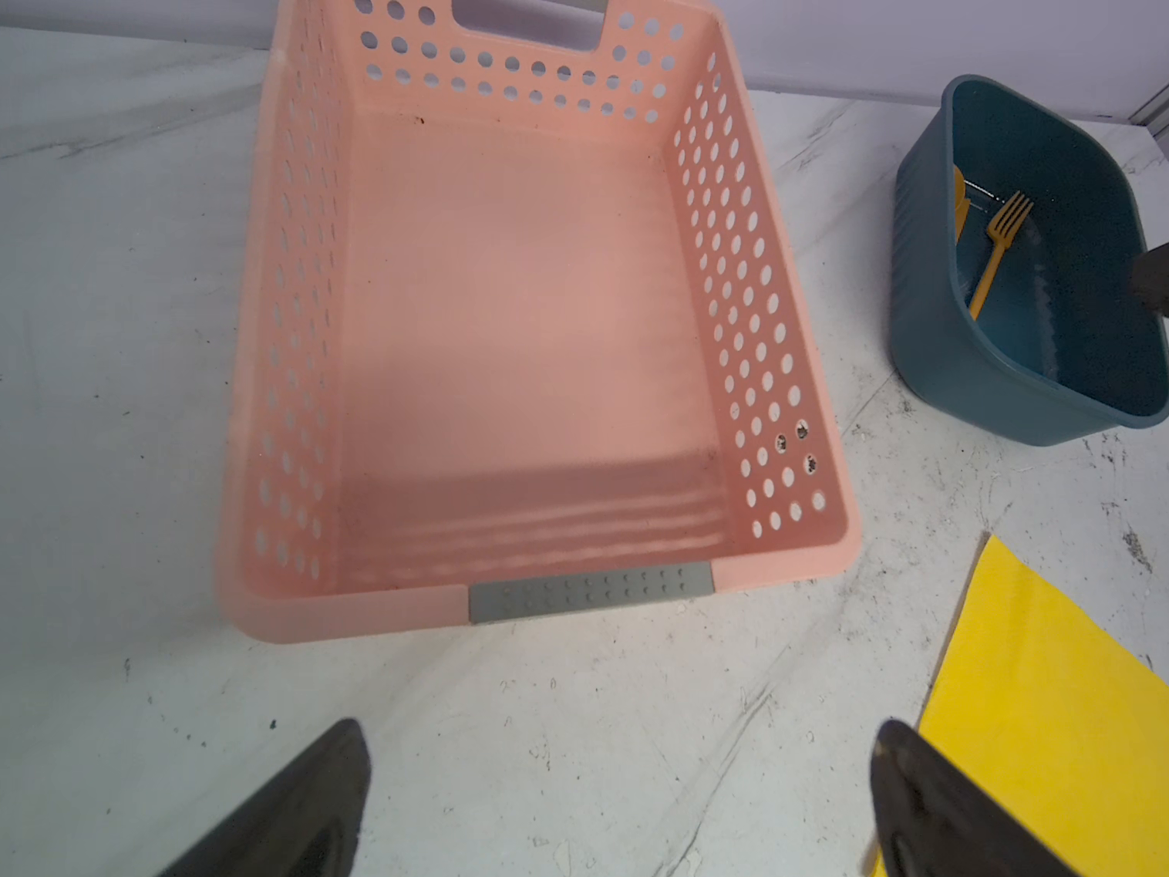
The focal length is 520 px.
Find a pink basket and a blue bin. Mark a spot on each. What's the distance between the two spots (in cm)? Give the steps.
Pink basket: pixel (533, 419), depth ≈ 26.6 cm
Blue bin: pixel (1058, 390), depth ≈ 28.8 cm
Offset across the image ≈ 28.7 cm
Depth offset = 28.8 − 26.6 = 2.2 cm
Straight-line distance = √(offset across the image² + depth offset²) = √(28.7² + 2.2²) = 28.8 cm
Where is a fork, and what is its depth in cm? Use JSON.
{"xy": [1006, 223], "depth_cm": 42.4}
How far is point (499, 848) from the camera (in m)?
0.20
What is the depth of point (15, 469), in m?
0.20
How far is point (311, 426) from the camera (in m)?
0.20
